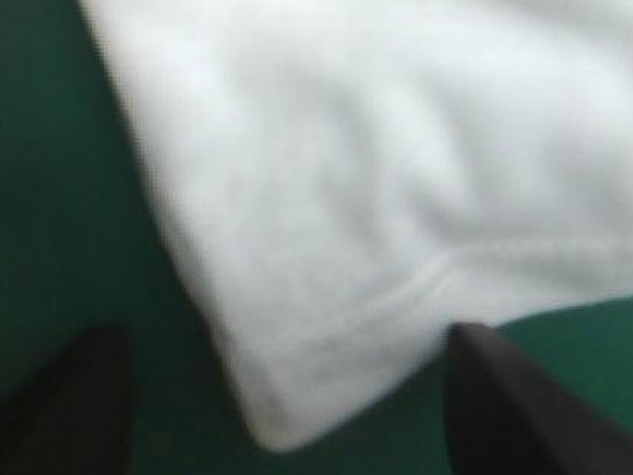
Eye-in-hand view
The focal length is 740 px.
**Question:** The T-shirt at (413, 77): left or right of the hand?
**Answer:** right

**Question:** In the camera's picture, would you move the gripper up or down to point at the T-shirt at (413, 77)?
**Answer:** up

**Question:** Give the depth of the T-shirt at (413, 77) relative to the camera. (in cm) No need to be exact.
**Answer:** 11 centimetres

